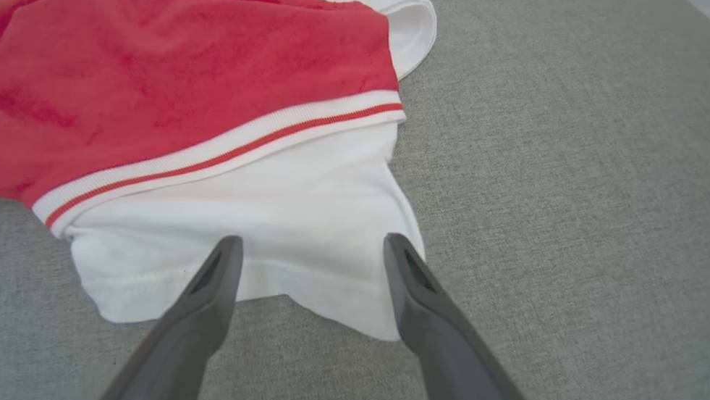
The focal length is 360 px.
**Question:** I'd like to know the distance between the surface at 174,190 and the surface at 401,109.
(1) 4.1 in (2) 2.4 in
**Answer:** (1)

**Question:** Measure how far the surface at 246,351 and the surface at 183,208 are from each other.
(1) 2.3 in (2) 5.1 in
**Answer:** (1)

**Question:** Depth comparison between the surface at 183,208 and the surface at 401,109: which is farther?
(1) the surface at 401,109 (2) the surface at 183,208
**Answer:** (1)

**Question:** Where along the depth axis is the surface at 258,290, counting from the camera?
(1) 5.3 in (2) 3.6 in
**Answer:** (1)

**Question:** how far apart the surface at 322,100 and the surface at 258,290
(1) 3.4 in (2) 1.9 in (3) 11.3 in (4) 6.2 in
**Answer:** (1)

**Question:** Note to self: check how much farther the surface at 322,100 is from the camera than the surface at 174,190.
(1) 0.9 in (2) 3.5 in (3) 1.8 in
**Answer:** (1)

